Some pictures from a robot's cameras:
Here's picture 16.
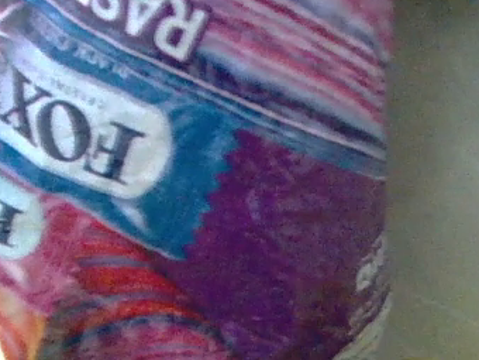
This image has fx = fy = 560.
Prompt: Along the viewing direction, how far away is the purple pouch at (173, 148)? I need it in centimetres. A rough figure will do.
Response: 5 cm

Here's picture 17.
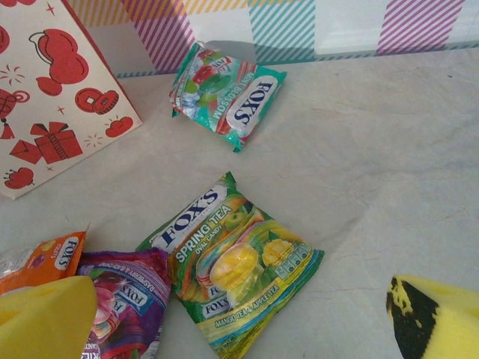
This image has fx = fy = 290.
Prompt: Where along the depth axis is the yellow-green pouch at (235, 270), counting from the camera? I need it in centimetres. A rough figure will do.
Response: 27 cm

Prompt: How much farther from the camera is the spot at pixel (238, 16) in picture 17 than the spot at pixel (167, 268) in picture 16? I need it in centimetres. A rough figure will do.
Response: 35 cm

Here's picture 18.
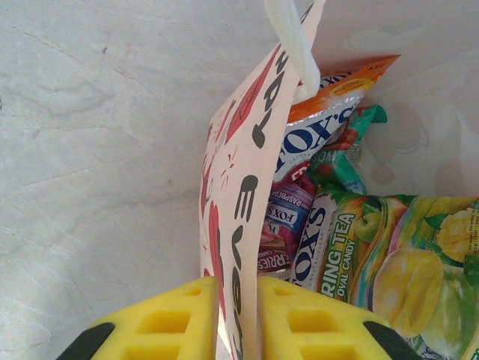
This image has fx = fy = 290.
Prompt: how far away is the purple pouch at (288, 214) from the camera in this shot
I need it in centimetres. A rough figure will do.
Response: 25 cm

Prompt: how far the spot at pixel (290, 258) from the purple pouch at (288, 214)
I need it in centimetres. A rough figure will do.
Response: 4 cm

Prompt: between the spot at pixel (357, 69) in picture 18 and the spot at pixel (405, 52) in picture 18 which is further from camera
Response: the spot at pixel (357, 69) in picture 18

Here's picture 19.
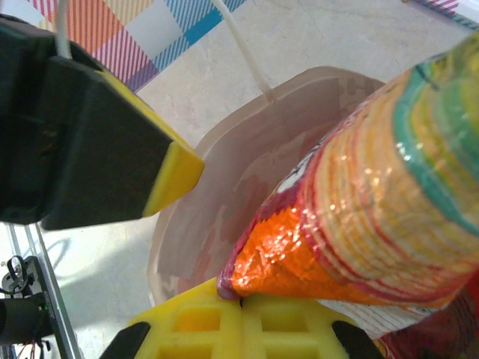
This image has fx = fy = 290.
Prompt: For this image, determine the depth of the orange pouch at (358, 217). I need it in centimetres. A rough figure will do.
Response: 6 cm

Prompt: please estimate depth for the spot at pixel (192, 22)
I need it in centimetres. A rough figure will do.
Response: 60 cm

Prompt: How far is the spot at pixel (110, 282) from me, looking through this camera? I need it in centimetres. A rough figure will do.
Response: 44 cm

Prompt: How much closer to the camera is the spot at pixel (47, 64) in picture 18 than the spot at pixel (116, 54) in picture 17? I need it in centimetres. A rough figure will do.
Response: 19 cm

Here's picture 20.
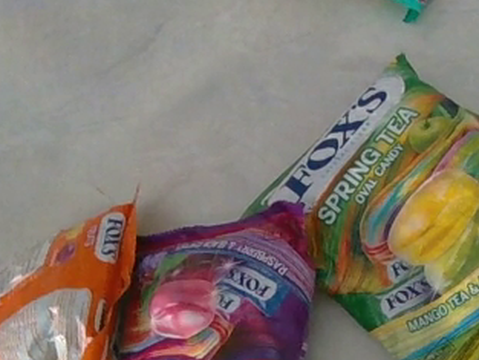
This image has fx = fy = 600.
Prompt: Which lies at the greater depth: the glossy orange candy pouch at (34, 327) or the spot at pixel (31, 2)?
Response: the spot at pixel (31, 2)

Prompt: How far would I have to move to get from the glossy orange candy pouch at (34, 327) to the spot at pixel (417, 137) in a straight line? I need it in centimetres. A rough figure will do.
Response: 22 cm

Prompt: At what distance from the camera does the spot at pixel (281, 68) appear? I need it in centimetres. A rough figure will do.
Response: 41 cm

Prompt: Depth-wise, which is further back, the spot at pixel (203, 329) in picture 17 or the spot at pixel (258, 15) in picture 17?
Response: the spot at pixel (258, 15) in picture 17

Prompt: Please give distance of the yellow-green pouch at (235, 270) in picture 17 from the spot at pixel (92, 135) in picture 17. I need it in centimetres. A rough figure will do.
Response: 28 cm

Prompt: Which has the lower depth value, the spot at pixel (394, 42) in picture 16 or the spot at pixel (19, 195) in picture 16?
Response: the spot at pixel (19, 195) in picture 16

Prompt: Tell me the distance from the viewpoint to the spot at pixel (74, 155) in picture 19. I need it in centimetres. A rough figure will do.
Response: 10 cm

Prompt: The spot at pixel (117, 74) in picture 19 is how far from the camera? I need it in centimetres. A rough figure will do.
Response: 59 cm

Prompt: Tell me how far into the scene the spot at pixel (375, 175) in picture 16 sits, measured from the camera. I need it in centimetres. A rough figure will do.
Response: 6 cm

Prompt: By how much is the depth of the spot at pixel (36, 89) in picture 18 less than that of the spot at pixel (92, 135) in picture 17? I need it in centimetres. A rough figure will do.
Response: 11 cm

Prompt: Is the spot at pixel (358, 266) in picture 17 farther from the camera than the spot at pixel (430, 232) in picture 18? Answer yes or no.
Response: yes

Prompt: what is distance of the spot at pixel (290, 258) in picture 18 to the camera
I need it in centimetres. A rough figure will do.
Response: 26 cm

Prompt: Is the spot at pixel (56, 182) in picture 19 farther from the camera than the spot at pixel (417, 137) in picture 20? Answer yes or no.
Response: no

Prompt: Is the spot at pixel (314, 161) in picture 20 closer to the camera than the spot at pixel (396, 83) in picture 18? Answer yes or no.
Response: no

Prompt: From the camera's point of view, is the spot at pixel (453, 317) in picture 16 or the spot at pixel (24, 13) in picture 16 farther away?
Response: the spot at pixel (453, 317) in picture 16

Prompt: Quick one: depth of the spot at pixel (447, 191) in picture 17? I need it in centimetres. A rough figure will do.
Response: 30 cm

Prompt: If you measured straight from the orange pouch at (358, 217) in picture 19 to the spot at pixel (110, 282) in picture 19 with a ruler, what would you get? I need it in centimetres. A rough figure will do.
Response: 46 cm

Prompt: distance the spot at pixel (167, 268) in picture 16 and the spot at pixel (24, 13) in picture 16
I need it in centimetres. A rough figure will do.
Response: 3 cm

